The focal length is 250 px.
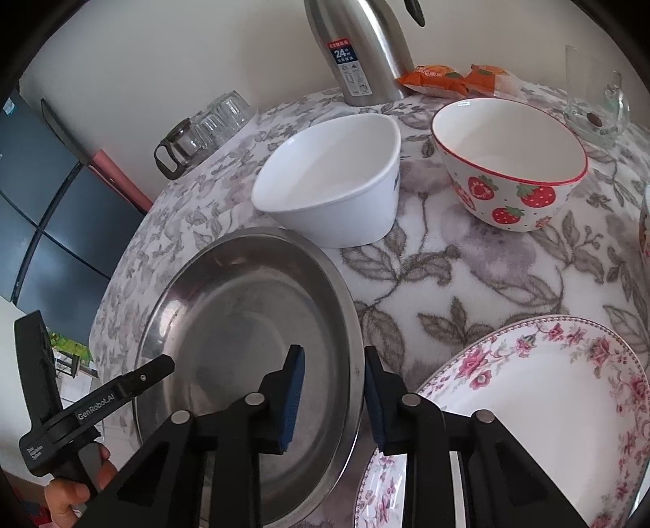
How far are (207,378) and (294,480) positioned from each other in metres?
0.113

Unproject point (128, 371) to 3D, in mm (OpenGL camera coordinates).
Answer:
(-274, -116, -244)

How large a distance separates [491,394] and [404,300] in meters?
0.078

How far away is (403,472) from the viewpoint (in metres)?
0.097

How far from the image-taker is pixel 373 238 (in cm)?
17.6

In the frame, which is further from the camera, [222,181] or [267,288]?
[222,181]

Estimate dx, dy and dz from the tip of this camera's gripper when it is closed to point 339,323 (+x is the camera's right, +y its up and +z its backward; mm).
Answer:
(4, 16, -7)

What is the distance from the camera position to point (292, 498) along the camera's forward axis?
10.1 cm

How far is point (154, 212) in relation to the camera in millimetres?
478

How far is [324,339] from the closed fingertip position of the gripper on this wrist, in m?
0.026

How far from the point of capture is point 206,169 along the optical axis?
0.432 metres

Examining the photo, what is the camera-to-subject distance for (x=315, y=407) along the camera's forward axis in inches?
5.49

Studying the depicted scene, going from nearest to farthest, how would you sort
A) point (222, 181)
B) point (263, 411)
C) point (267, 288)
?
point (263, 411)
point (267, 288)
point (222, 181)

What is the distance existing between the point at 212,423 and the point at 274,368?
9.6 centimetres

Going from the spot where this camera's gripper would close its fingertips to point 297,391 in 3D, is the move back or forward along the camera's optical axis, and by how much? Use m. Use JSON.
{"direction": "back", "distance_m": 0.037}

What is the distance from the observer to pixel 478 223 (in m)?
0.151

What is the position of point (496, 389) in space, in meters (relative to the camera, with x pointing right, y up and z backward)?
(0.086, -0.054, -0.100)

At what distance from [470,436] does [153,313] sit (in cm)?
26.9

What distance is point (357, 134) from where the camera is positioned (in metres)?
0.176

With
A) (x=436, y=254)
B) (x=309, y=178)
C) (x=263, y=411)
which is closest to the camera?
(x=263, y=411)

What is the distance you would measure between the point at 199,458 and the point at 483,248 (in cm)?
18.6

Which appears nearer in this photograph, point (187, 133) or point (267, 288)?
point (267, 288)

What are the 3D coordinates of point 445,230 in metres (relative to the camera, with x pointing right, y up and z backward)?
(0.082, 0.040, -0.160)

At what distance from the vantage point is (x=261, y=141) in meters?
0.374

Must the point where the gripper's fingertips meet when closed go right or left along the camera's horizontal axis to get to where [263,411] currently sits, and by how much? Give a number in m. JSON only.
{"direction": "left", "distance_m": 0.022}

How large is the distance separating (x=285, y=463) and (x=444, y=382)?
10.9 cm
